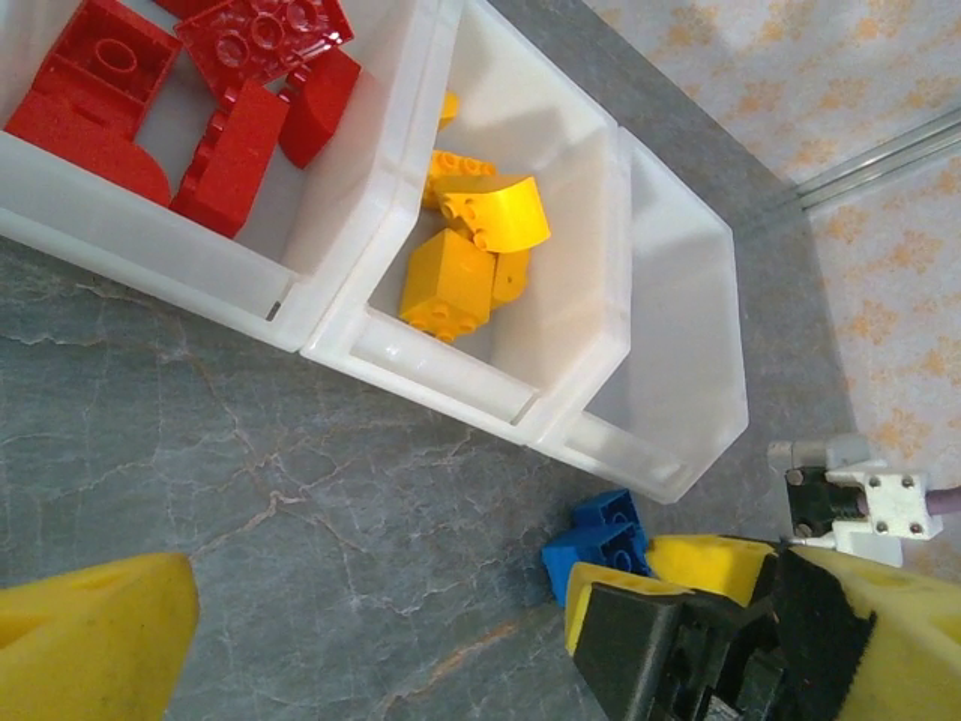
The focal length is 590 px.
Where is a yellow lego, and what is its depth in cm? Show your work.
Position in the image: (445, 304)
Edges: (407, 278), (490, 294)
Apparent span = sqrt((490 - 407)^2 + (294 - 278)^2) = 85 px
True span: about 4.1 cm
Distance = focal length * true span / apparent span = 590 * 4.1 / 85 = 28.5 cm
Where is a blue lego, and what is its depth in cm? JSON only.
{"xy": [611, 547], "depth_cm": 30.6}
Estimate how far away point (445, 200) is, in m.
0.292
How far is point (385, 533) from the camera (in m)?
0.256
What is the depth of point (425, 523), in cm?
27.1
